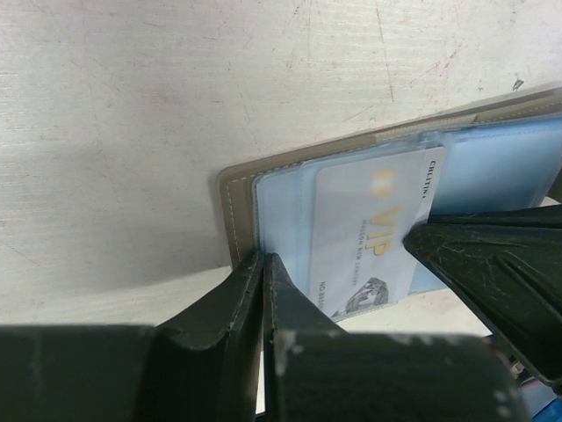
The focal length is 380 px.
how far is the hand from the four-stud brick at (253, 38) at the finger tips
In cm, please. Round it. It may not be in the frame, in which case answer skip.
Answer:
skip
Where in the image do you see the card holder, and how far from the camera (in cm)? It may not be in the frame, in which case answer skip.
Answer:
(239, 188), 13 centimetres
